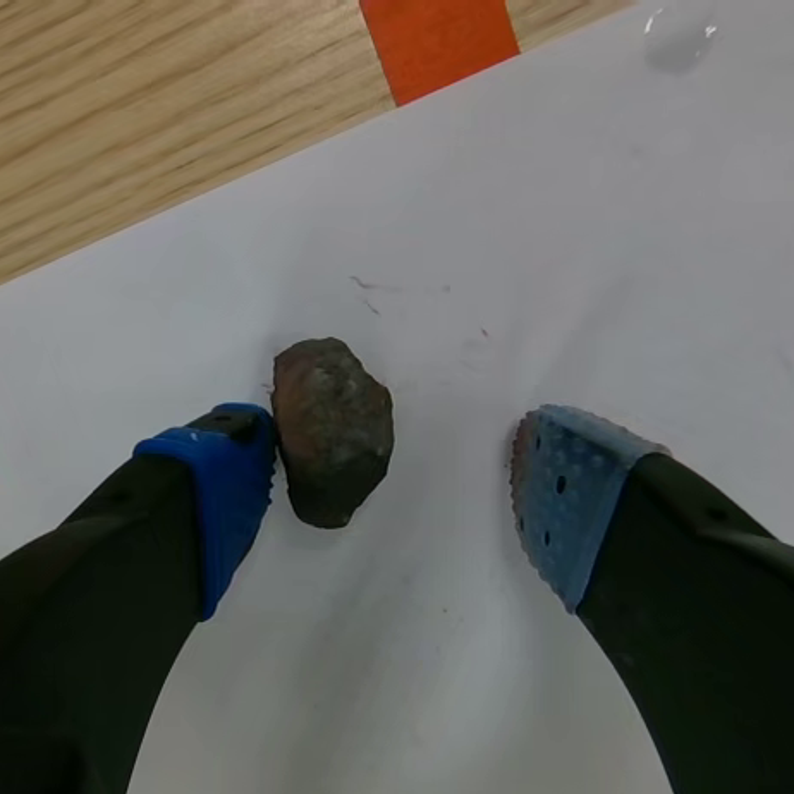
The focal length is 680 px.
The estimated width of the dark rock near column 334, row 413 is 1.8 cm.
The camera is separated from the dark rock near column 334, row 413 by 10.3 cm.
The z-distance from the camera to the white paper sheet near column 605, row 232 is 10.8 cm.
